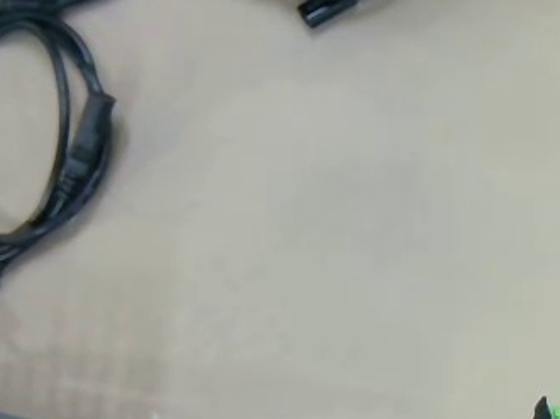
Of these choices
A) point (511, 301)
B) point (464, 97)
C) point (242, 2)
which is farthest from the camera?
point (242, 2)

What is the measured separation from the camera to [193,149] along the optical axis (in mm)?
344

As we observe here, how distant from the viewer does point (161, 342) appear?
1.072 ft

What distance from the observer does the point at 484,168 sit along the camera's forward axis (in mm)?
318

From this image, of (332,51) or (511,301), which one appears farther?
(332,51)

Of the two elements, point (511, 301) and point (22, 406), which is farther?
point (22, 406)

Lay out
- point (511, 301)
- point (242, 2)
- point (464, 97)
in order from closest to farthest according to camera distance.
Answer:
point (511, 301)
point (464, 97)
point (242, 2)

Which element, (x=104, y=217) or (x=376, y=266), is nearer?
(x=376, y=266)

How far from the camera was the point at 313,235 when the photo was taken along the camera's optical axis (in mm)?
325

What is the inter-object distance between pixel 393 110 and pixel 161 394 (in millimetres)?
200

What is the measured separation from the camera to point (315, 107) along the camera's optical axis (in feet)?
1.108

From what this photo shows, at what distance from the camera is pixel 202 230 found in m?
0.334

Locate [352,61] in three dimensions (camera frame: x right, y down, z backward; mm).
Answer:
(39, -84, -340)

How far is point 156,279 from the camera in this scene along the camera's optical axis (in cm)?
33.3

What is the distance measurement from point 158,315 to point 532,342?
0.663 feet

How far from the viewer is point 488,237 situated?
1.020ft

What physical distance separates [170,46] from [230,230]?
119mm

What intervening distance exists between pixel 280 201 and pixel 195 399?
11.6 centimetres

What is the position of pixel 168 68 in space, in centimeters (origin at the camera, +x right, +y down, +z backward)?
(-6.7, -8.4, -35.6)

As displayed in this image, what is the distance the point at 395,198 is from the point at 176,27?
16.7 centimetres

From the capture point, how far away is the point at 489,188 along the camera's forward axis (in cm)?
31.6

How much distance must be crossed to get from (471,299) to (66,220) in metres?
0.226

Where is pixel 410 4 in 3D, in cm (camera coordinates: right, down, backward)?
(7.2, -12.2, -34.2)
